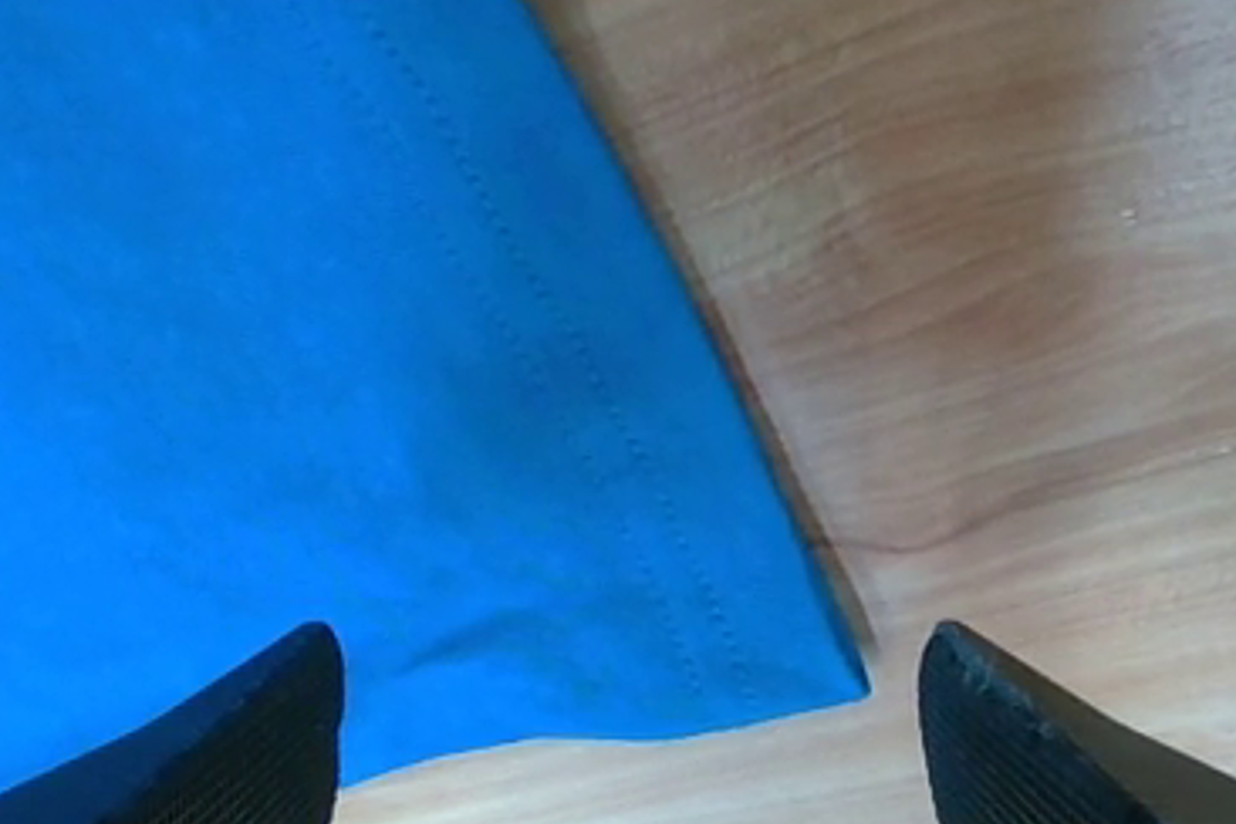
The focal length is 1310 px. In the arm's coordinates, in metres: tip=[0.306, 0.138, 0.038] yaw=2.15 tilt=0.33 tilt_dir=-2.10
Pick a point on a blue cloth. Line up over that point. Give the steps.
Blue cloth: pixel (123, 261)
Where the gripper would land: (660, 557)
Gap right in the image ≈ -0.064 m
Gap up in the image ≈ 0.037 m
Image right, in the arm's axes = (cos(yaw), sin(yaw)) = (cos(2.15), sin(2.15)) = (-0.547, 0.837)
Image up, in the arm's axes = (-sin(yaw), cos(yaw)) = (-0.837, -0.547)
Move = gap right × image right + gap up × image up = -0.064 × (-0.547, 0.837) + 0.037 × (-0.837, -0.547) = (0.004, -0.074) m
Goal = tip + move = (0.306, 0.138) + (0.004, -0.074) = (0.310, 0.064) m
Distance to move = √(0.004² + (-0.074)²) = 0.074 m
Lined up already (within 0.02 m)? 0.074 ≥ 0.02, so no
